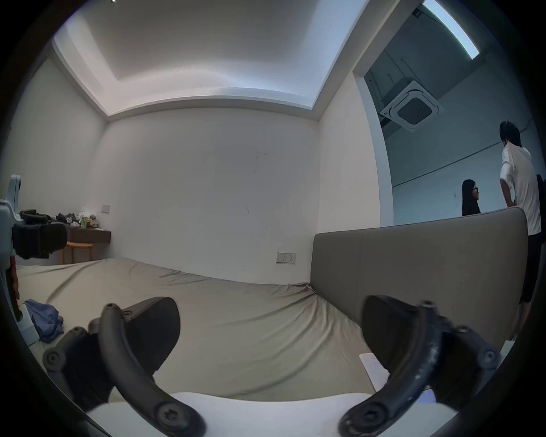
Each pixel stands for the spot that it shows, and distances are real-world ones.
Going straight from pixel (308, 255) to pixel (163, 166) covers 1.75 meters.
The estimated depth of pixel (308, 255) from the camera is 1.48 meters.
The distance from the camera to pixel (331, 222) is 1.25 meters.
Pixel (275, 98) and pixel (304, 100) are 0.35 meters apart.
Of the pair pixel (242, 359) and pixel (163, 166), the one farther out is pixel (163, 166).
